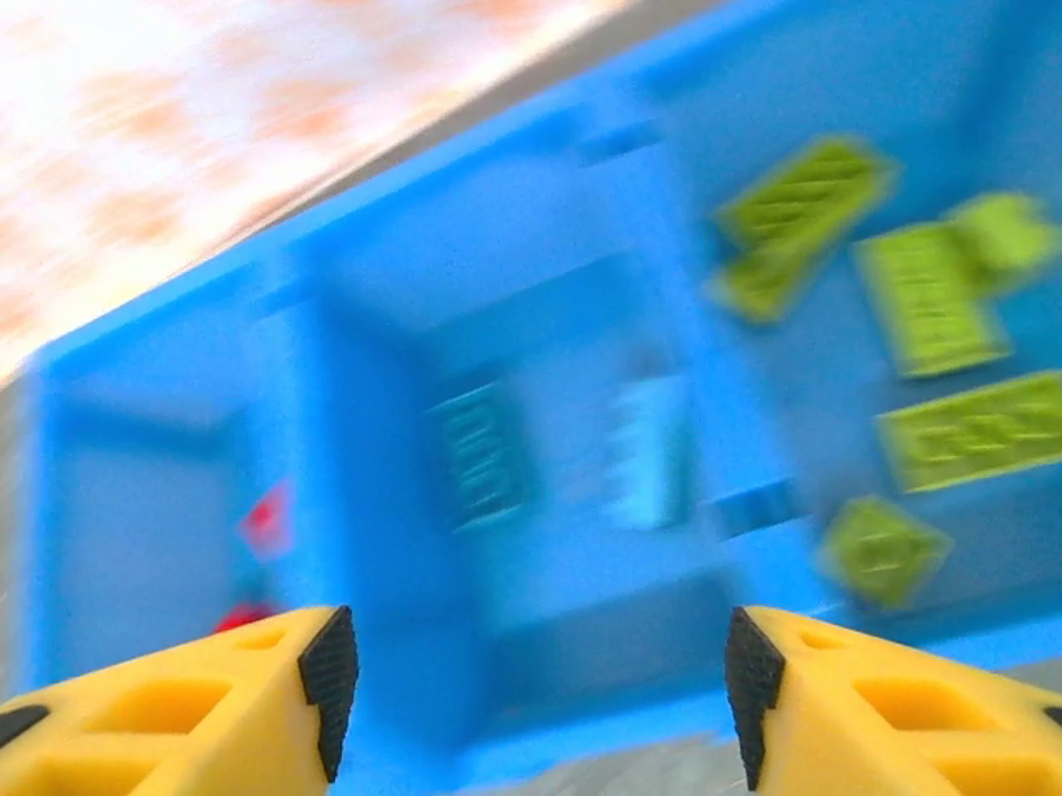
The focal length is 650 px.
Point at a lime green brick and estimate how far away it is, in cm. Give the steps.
Location: (883, 554)
Edge pixels: (856, 593), (906, 514)
Span in the image = sqrt((906 - 856)^2 + (593 - 514)^2) = 93 px
True span ≈ 3.6 cm
Distance = focal length * true span / span in the image = 650 * 3.6 / 93 = 25.2 cm
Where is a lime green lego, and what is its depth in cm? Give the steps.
Location: (993, 430)
Edge pixels: (968, 392), (988, 476)
Span in the image = sqrt((988 - 968)^2 + (476 - 392)^2) = 86 px
True span ≈ 3.2 cm
Distance = focal length * true span / span in the image = 650 * 3.2 / 86 = 24.2 cm
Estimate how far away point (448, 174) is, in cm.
26.0
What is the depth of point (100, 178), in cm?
40.4
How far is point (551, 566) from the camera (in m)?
0.311
